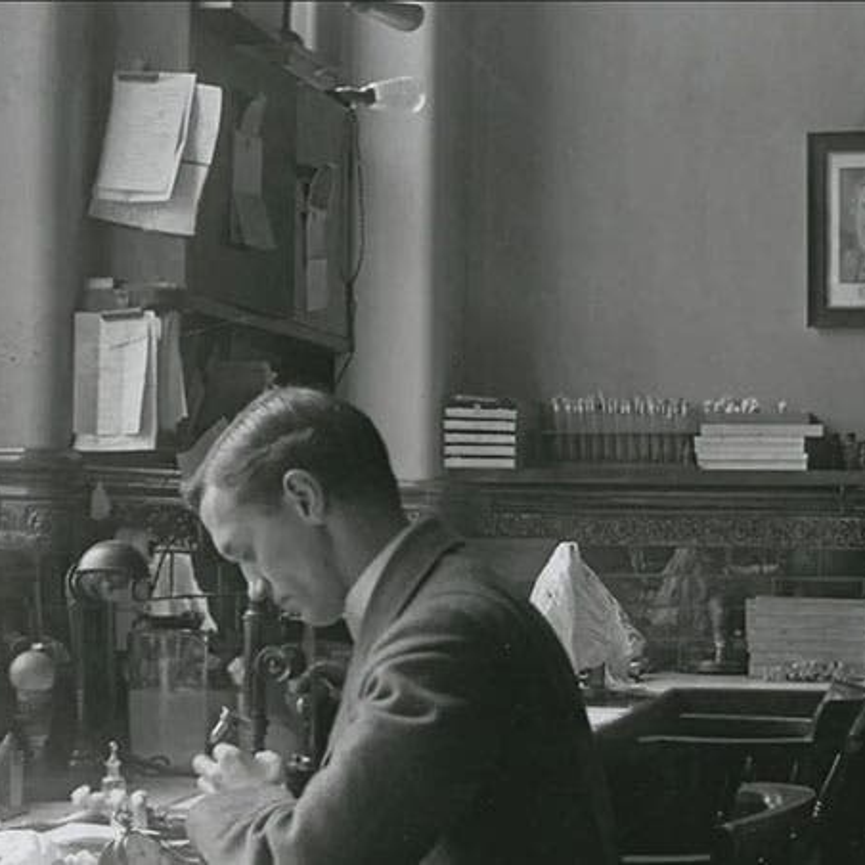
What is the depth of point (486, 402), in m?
7.512
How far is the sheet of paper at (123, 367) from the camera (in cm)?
484.4
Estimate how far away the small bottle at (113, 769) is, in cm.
367.6
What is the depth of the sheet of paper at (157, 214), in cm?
501.2
